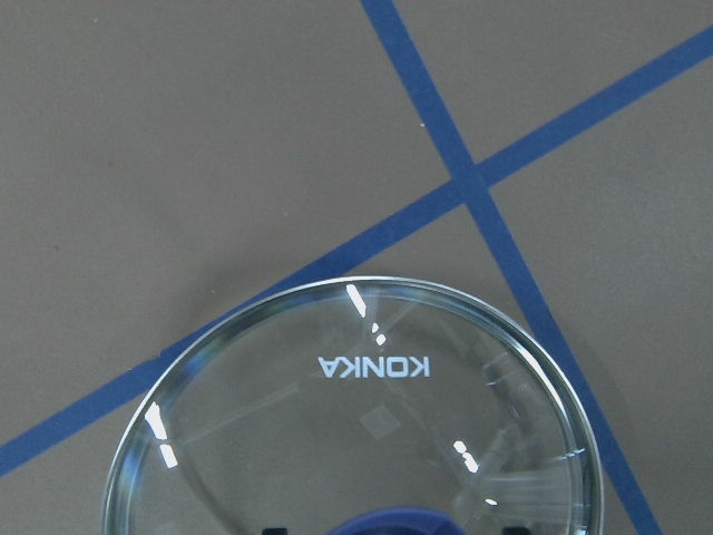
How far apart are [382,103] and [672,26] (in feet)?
0.38

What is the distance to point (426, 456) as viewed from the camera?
0.21 meters

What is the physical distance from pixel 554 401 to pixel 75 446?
7.38 inches

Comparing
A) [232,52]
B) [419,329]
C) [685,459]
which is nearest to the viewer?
[232,52]

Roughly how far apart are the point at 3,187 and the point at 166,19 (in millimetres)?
82

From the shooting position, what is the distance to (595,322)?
213 mm

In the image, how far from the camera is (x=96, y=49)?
0.18m

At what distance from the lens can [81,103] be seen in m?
0.18

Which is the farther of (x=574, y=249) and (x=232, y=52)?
(x=574, y=249)

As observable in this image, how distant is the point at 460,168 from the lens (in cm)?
19.8

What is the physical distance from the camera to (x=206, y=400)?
0.20 m

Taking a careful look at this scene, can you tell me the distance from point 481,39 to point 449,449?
0.16 metres

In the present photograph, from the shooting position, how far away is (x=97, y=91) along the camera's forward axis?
179mm

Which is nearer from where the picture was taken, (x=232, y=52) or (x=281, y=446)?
(x=232, y=52)

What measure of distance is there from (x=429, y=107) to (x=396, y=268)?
0.06m

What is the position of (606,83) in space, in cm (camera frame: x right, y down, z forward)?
(9.6, -7.1, 19.8)

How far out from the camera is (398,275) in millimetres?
201

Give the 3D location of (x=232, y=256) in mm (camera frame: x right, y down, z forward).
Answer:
(-46, -5, 193)

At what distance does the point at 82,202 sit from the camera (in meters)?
0.18

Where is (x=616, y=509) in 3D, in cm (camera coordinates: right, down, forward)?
(11.5, 10.7, 22.9)

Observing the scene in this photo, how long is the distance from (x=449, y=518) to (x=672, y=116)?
177 millimetres

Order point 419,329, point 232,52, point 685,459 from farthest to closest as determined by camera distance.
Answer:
point 685,459 → point 419,329 → point 232,52

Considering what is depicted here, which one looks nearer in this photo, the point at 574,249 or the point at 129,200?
the point at 129,200
